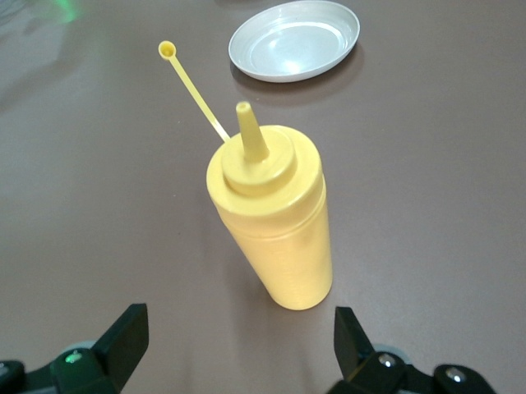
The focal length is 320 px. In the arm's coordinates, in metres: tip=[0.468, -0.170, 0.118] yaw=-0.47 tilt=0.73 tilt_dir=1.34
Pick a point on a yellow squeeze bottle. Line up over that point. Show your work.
Yellow squeeze bottle: pixel (265, 180)
Where the gripper would land: (282, 349)
Offset right in the picture ≈ 0.022 m (measured in the arm's xy plane; from this camera angle, the point appears left of the landing spot)
Offset up in the picture ≈ 0.047 m
Picture right, in the arm's axes = (cos(yaw), sin(yaw)) = (cos(-0.47), sin(-0.47)) = (0.892, -0.453)
Picture up, in the arm's axes = (-sin(yaw), cos(yaw)) = (0.453, 0.892)
Move = offset right · picture right + offset up · picture up = 0.022 · (0.892, -0.453) + 0.047 · (0.453, 0.892) = (0.041, 0.032) m
New position = tip + move = (0.468, -0.170) + (0.041, 0.032) = (0.509, -0.138) m
Length of the move = √(0.041² + 0.032²) = 0.052 m
Lined up before the move (within 0.02 m)? 0.052 ≥ 0.02, so no
